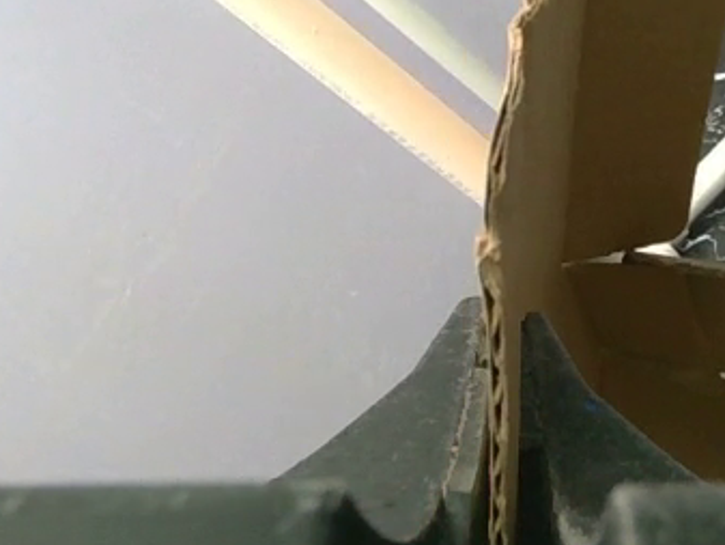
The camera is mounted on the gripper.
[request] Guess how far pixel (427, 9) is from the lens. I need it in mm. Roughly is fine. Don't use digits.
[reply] seven hundred ninety-two millimetres
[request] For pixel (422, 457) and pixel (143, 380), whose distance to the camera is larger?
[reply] pixel (143, 380)
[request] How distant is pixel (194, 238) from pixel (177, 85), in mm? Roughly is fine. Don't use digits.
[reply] one hundred thirteen millimetres
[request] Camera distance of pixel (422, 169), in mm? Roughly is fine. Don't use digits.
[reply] seven hundred ninety-seven millimetres
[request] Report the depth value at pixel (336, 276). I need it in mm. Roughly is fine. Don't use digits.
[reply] seven hundred sixty-four millimetres
